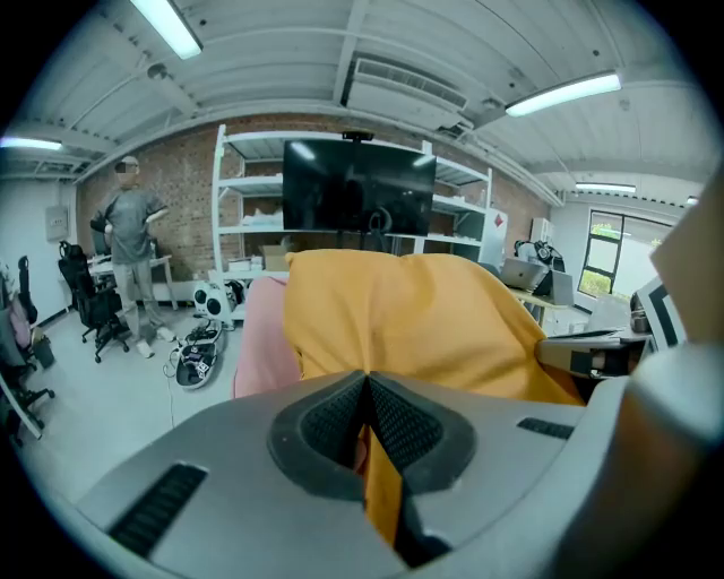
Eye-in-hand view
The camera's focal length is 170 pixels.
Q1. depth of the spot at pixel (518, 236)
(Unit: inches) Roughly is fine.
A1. It's about 114 inches away.

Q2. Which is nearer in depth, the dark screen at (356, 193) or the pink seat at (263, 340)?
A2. The nearer one is the pink seat.

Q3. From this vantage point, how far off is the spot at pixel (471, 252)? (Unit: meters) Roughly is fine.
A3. 2.08 meters or so.

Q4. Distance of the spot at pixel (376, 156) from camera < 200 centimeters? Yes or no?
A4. Yes.

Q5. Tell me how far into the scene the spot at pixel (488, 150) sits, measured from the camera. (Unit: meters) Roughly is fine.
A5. Estimated at 1.79 meters.

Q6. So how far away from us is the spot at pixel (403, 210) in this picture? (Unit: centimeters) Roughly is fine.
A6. Roughly 129 centimeters from the viewpoint.

